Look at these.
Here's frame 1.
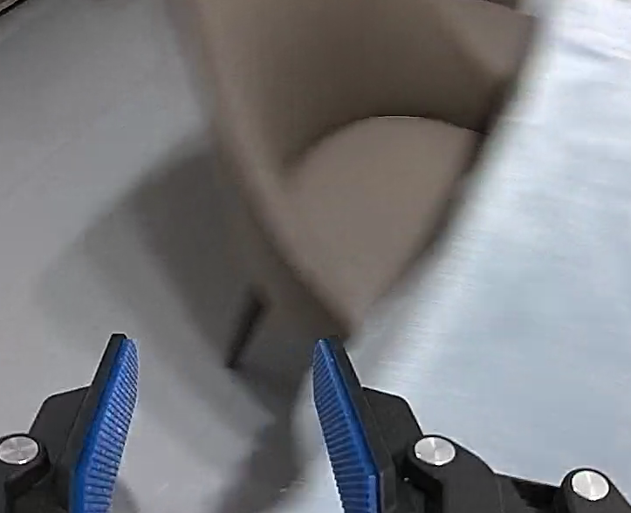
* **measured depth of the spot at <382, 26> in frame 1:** 659 mm
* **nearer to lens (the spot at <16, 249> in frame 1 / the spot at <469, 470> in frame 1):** The spot at <469, 470> in frame 1
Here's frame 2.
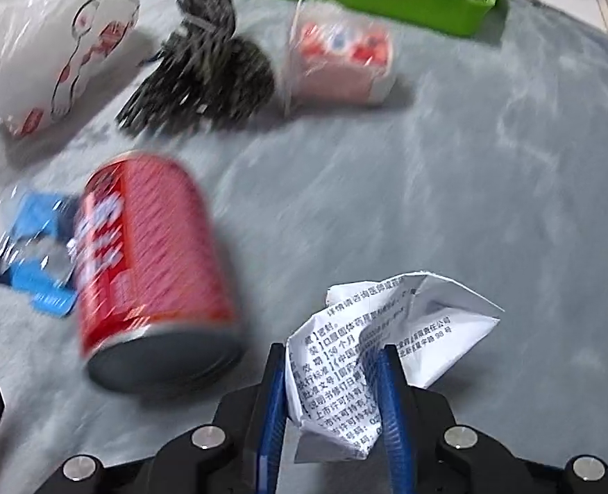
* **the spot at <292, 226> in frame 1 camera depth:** 512 mm
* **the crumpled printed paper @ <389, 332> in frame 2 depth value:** 121 mm
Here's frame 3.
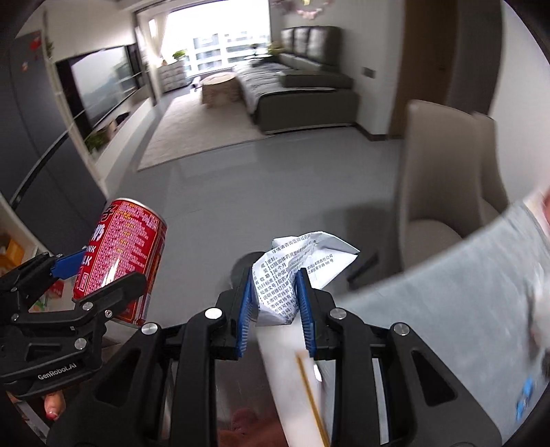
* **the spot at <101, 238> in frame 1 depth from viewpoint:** 1136 mm
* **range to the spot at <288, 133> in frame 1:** 599 mm
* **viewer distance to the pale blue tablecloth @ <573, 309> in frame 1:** 286 mm
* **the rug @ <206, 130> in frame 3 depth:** 2126 mm
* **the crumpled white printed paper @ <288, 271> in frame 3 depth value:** 108 mm
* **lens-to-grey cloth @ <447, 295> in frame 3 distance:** 208 mm
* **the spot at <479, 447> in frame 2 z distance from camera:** 71 mm
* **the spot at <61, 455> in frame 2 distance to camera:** 153 mm
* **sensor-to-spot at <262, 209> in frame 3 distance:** 1317 mm
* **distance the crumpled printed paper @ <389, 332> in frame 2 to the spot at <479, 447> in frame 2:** 53 mm
